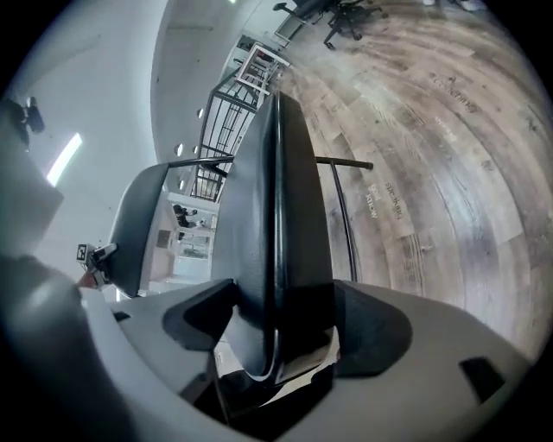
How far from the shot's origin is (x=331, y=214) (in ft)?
1.677

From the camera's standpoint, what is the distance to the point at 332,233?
0.493m

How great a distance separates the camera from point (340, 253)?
1.462ft

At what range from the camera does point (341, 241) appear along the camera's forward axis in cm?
44.9
